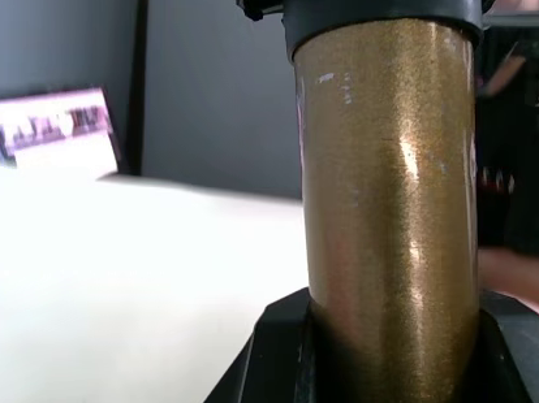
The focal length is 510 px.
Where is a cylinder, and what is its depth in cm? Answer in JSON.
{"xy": [384, 87], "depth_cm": 6.9}
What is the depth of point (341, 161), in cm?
7.2
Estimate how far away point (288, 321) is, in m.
0.074
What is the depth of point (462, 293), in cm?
7.4
